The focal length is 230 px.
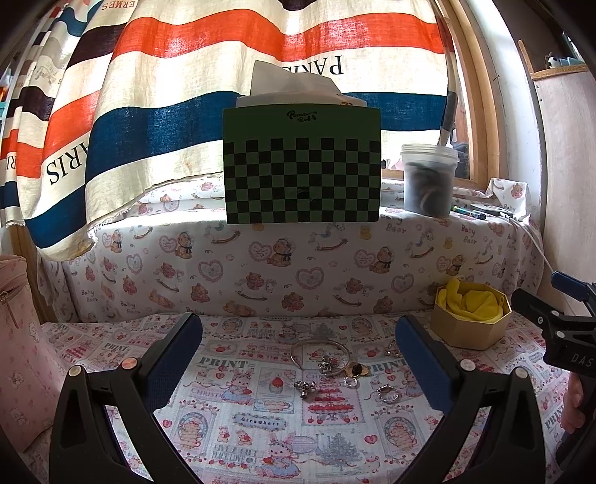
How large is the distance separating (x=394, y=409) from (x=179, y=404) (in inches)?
7.68

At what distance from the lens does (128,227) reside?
0.894ft

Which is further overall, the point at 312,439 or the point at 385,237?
the point at 385,237

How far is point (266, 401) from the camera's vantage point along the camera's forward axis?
0.171 metres

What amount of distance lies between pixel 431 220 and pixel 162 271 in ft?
1.249

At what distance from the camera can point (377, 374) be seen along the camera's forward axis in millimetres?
200

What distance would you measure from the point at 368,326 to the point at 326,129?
0.804 feet

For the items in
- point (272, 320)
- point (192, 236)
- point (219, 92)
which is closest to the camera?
point (219, 92)

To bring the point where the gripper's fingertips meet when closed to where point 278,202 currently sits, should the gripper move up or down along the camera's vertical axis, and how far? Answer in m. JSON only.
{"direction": "up", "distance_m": 0.084}

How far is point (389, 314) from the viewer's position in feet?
0.986

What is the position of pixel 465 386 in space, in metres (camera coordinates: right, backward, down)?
(0.054, -0.049, 0.044)

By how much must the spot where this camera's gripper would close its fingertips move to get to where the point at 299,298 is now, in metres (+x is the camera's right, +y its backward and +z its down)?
(0.004, -0.171, 0.032)

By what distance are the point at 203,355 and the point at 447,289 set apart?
13.14 inches

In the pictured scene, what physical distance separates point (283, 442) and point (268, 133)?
0.281m

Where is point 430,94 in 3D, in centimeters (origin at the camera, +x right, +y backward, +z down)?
(19.7, -23.6, -22.8)

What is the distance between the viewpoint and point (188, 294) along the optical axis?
29.8 cm

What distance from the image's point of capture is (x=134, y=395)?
0.046 meters

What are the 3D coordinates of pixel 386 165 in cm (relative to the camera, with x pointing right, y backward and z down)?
(16.2, -37.4, -15.1)

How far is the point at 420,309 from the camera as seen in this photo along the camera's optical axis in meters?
0.304

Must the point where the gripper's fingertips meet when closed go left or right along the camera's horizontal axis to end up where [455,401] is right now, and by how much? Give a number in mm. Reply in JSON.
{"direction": "right", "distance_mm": 49}

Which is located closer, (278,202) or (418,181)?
(278,202)

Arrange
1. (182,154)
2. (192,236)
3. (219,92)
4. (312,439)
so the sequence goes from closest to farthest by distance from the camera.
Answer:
(312,439) → (219,92) → (182,154) → (192,236)

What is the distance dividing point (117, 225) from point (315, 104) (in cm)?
33.2

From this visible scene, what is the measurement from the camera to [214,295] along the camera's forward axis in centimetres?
29.8

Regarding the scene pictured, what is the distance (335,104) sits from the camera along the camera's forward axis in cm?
21.4

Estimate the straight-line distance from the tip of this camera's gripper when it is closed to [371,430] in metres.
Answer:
0.130
